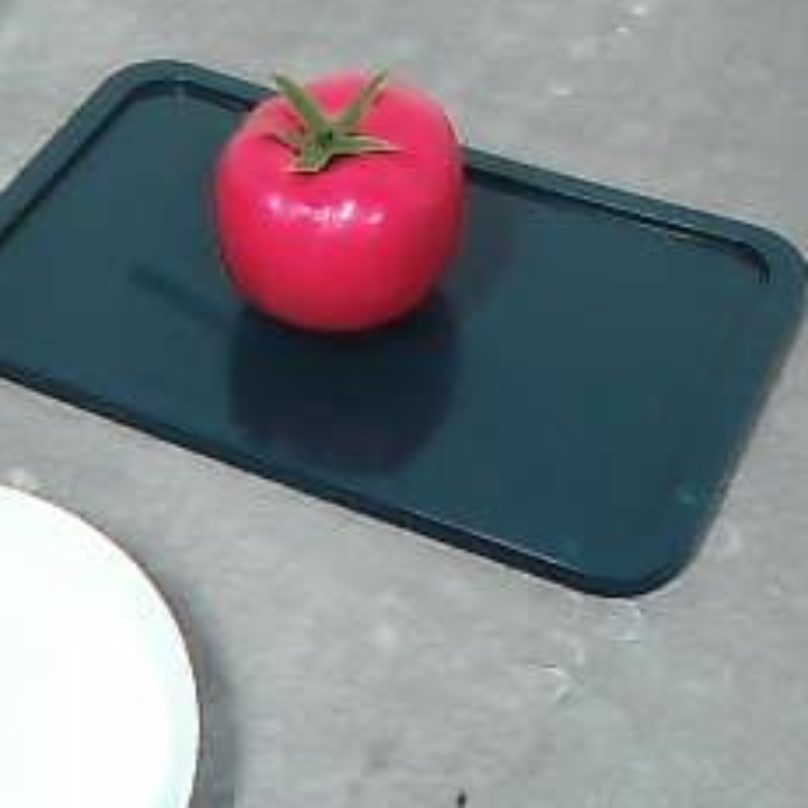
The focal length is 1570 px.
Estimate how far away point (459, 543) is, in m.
0.46
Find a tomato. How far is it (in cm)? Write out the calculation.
Pixel: (341, 169)
Endpoints: (339, 75), (339, 330)
Size in pixels = 330 − 75 = 255 px
Actual size ≈ 8.1 cm
Distance from the camera = focal length × actual size / size in pixels = 1570 × 8.1 / 255 = 49.9 cm
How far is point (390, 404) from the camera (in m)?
0.49
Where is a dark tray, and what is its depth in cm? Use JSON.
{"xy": [550, 421], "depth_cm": 48.6}
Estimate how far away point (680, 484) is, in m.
0.47
